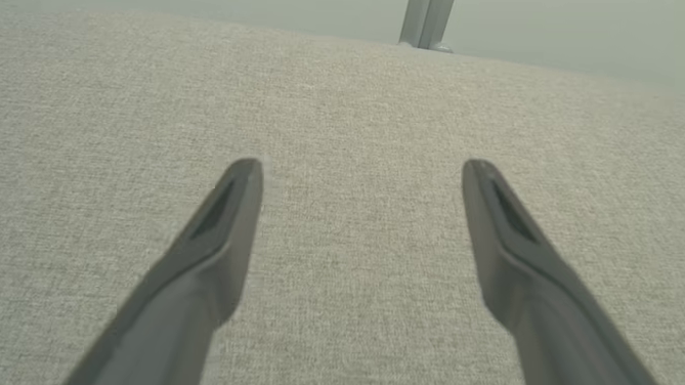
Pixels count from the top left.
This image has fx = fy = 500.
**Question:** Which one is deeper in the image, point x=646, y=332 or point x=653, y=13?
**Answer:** point x=653, y=13

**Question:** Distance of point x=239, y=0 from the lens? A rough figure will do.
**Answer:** 696 mm

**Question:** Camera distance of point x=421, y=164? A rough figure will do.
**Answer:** 282 mm

